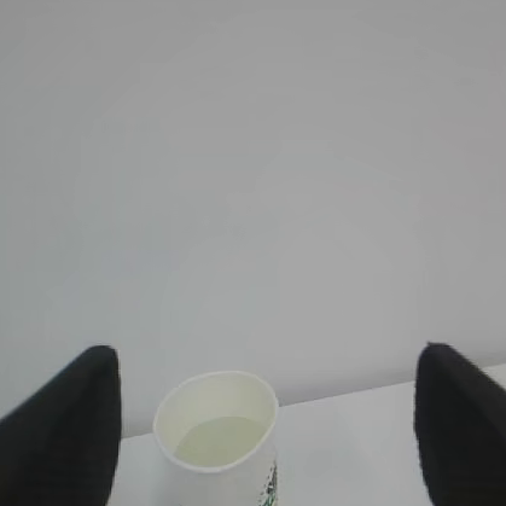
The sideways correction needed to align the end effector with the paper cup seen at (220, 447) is 28 mm left.
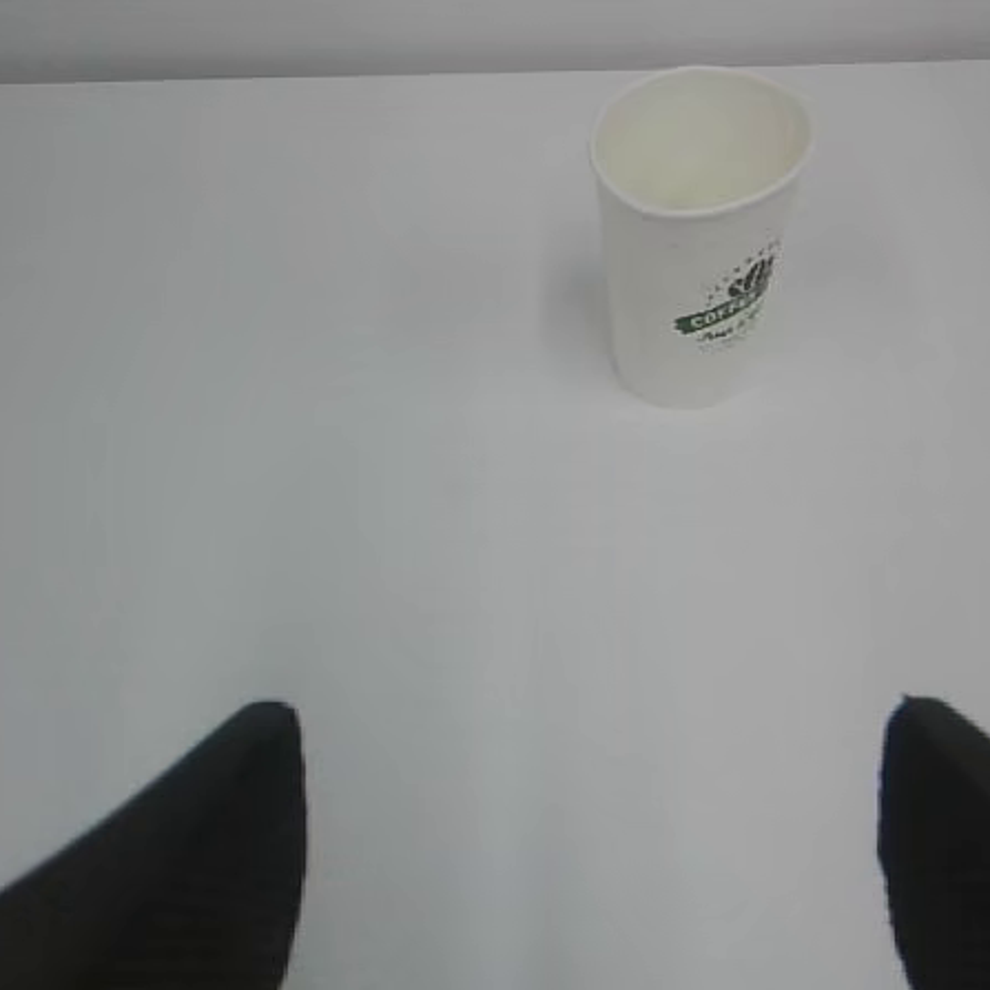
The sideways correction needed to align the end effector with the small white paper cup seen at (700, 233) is 41 mm right.
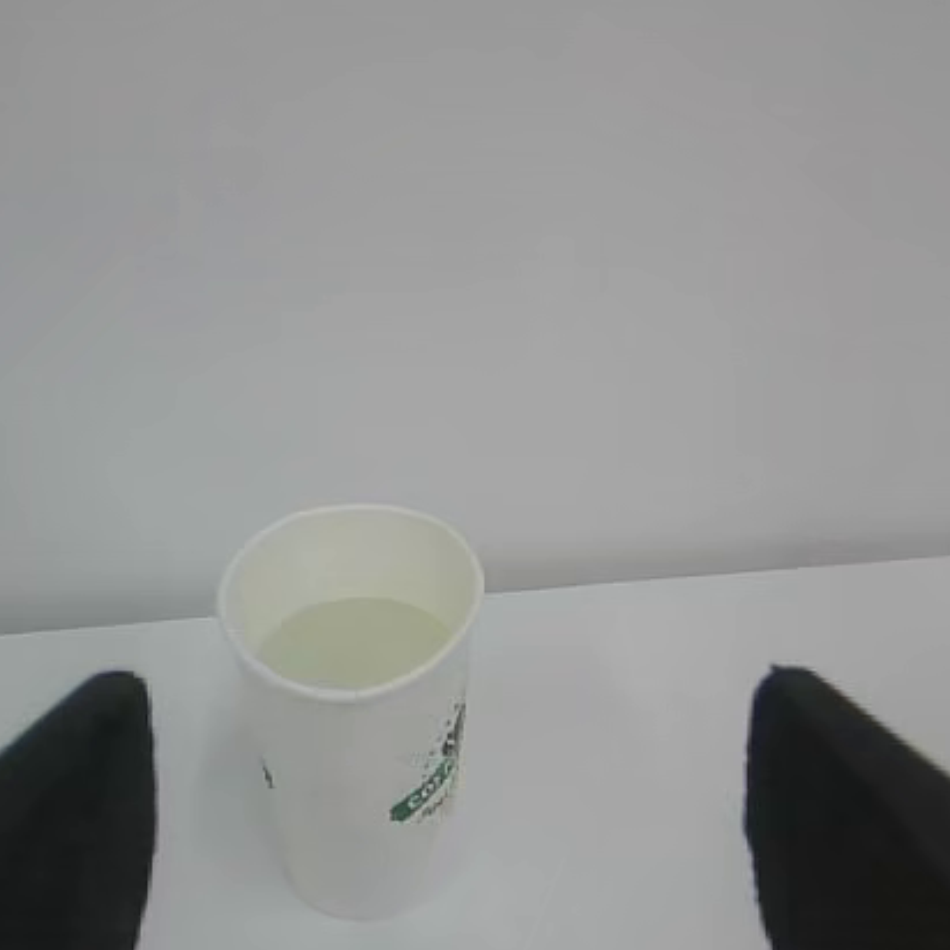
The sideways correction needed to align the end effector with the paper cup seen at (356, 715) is 23 mm left.
